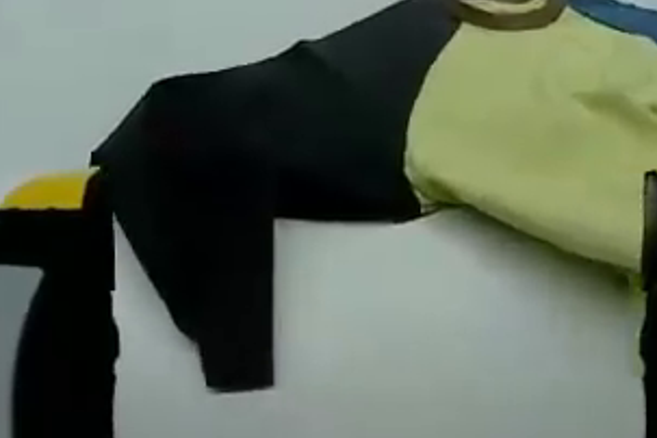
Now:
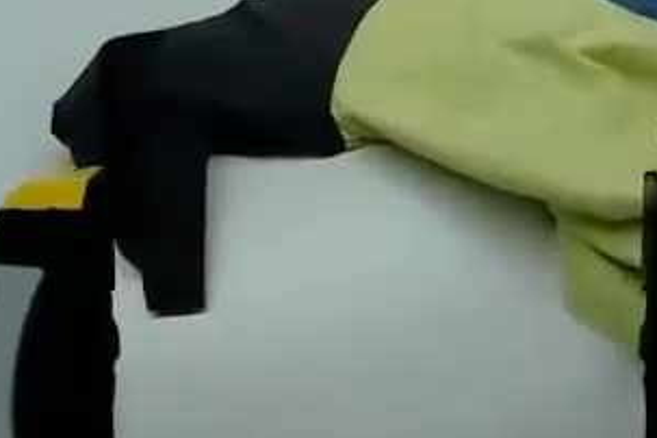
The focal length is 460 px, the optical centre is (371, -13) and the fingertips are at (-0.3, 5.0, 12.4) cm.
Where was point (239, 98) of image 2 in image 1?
[303, 152]
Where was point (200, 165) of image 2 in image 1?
[265, 228]
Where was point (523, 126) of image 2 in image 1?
[597, 188]
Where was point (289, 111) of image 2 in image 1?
[358, 169]
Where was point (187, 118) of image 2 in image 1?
[247, 172]
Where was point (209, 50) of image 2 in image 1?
[268, 97]
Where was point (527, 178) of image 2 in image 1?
[602, 243]
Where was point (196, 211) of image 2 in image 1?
[262, 280]
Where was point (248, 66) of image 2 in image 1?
[311, 115]
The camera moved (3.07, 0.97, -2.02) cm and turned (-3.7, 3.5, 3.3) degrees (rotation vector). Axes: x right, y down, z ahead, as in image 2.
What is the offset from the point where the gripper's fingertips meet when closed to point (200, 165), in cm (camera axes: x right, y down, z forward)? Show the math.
Match in image 1: (265, 228)
Lens distortion: too large to triangulate
Estimated depth ≈ 20.0 cm
Right of the camera ≈ -8.3 cm
Down from the camera ≈ 8.7 cm
From the fingertips = (right, down, depth) − fingertips = (-8.3, 8.7, 20.0) − (-0.3, 5.0, 12.4) = (-8.0, 3.7, 7.6) cm
Between the fingers? no
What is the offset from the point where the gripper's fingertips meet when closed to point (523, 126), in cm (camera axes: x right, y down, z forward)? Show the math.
Match in image 1: (597, 188)
Lens distortion: too large to triangulate
Estimated depth ≈ 25.8 cm
Right of the camera ≈ 9.2 cm
Down from the camera ≈ 8.4 cm
From the fingertips = (right, down, depth) − fingertips = (9.2, 8.4, 25.8) − (-0.3, 5.0, 12.4) = (9.5, 3.4, 13.4) cm
Between the fingers? no
